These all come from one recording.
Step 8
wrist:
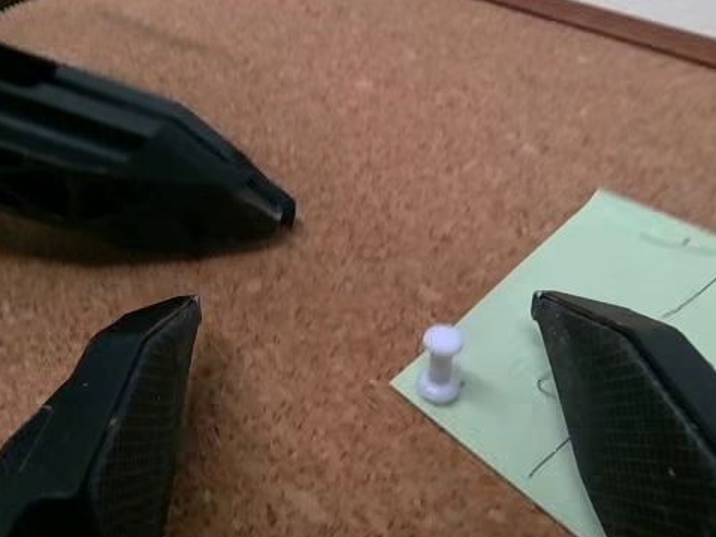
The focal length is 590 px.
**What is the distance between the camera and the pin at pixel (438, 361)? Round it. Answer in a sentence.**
Seen from the camera, the pin at pixel (438, 361) lies at a depth of 0.10m.

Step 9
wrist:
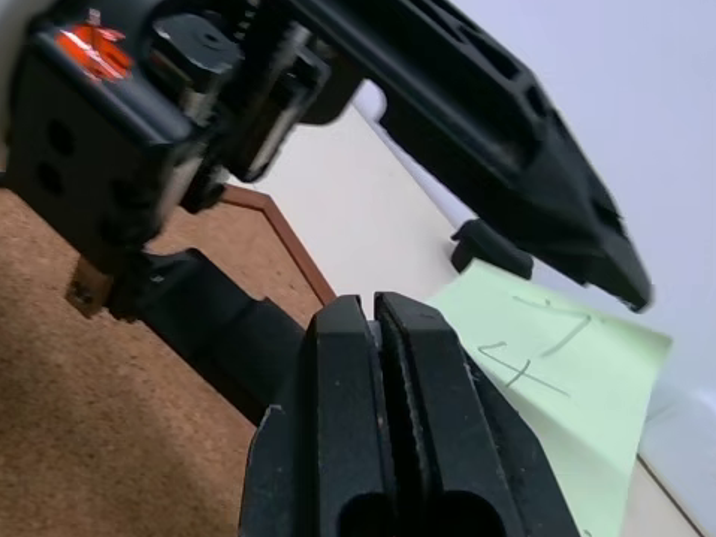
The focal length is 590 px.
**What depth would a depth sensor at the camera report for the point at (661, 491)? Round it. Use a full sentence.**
The camera's distance to the point at (661, 491) comes out to 0.55m.

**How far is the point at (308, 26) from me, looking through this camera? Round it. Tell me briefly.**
The depth at the point at (308, 26) is 0.10m.

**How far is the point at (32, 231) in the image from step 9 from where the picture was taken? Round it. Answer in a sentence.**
The z-distance from the camera to the point at (32, 231) in the image from step 9 is 0.21m.

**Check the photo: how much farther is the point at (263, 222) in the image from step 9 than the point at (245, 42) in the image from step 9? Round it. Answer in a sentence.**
Depth-wise, the point at (263, 222) in the image from step 9 exceeds the point at (245, 42) in the image from step 9 by 0.25m.

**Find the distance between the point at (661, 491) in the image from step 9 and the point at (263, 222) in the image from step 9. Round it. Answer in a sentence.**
The straight-line distance between the point at (661, 491) in the image from step 9 and the point at (263, 222) in the image from step 9 is 0.44m.

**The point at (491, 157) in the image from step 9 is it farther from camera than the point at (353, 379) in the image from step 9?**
Yep.

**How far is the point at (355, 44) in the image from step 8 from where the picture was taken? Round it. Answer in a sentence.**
The point at (355, 44) in the image from step 8 appears at a camera distance of 0.20m.

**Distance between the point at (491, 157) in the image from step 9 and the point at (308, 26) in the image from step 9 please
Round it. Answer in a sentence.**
The vector from the point at (491, 157) in the image from step 9 to the point at (308, 26) in the image from step 9 has a length of 0.04m.

